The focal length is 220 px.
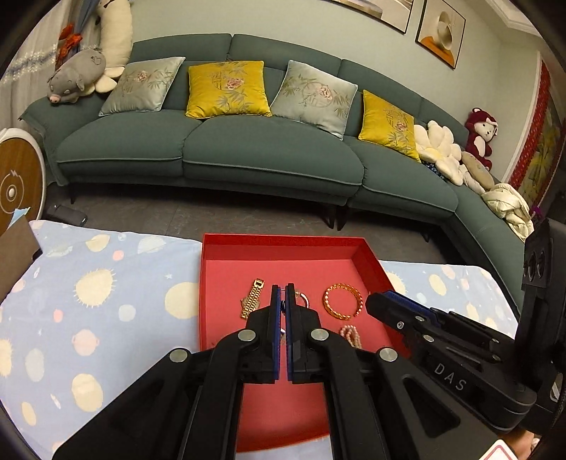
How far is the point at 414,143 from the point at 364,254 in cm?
118.1

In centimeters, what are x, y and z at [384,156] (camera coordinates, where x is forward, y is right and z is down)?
(93.2, 48.4, -39.3)

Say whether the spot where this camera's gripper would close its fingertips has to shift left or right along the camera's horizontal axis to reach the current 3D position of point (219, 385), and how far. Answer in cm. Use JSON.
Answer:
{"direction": "left", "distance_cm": 1.9}

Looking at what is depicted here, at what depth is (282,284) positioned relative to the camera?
29.0 cm

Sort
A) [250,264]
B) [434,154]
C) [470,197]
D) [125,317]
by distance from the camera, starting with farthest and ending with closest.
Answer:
[434,154] → [470,197] → [250,264] → [125,317]

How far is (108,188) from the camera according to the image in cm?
91.8

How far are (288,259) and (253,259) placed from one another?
0.051 m

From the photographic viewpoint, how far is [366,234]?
110.5 cm

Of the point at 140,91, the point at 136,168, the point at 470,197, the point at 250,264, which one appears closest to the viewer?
the point at 250,264

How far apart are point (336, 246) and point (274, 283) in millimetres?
111

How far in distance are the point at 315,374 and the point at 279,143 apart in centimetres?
80.8

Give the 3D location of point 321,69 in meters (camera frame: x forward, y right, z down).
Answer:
(1.052, 0.232, -1.042)

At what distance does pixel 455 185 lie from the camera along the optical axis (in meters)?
1.065

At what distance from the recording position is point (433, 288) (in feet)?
1.142

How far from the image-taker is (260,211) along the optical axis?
3.455ft

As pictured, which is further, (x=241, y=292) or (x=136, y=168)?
(x=136, y=168)

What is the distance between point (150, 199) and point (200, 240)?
0.400 m

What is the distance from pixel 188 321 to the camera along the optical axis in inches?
8.64

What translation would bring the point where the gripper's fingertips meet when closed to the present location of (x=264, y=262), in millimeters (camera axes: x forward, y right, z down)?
(180, -28, 0)

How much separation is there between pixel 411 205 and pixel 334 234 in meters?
0.408

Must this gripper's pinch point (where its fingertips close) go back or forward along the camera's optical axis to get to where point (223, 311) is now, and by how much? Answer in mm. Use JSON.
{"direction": "forward", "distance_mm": 110}

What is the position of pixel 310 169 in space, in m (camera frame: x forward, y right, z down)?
(0.770, 0.094, -0.250)

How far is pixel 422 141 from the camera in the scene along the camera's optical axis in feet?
3.762

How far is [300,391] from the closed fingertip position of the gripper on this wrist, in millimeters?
141

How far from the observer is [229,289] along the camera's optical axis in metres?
0.264

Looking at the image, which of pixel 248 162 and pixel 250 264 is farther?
pixel 248 162

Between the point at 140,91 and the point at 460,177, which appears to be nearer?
the point at 140,91
